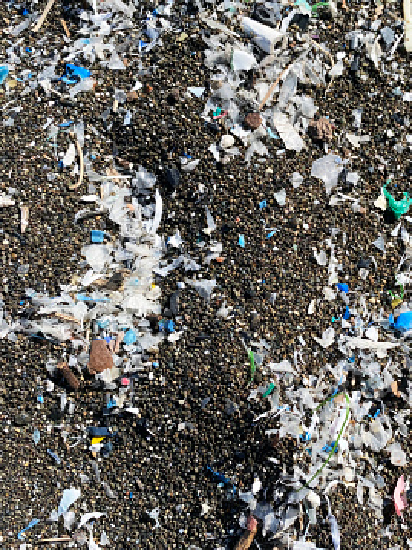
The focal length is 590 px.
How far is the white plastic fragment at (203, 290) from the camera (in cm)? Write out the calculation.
Edge pixels: (185, 282), (216, 282)
Physical span: about 2.3 cm
Span in pixels = 216 - 185 = 31 px
Distance from the camera = focal length * physical span / span in pixels = 590 * 2.3 / 31 = 43.8 cm
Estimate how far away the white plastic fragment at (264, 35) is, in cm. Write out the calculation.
Edge pixels: (239, 20), (282, 41)
Physical span: about 3.7 cm
Span in pixels = sqrt((282 - 239)^2 + (41 - 20)^2) = 48 px
Distance from the camera = focal length * physical span / span in pixels = 590 * 3.7 / 48 = 45.5 cm
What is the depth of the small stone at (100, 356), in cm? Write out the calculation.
Edge pixels: (100, 339), (100, 373)
Physical span: about 2.5 cm
Span in pixels = 373 - 339 = 34 px
Distance from the camera = focal length * physical span / span in pixels = 590 * 2.5 / 34 = 43.4 cm
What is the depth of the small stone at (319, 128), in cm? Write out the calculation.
Edge pixels: (307, 130), (335, 130)
Physical span: about 2.1 cm
Span in pixels = 335 - 307 = 28 px
Distance from the camera = focal length * physical span / span in pixels = 590 * 2.1 / 28 = 44.2 cm
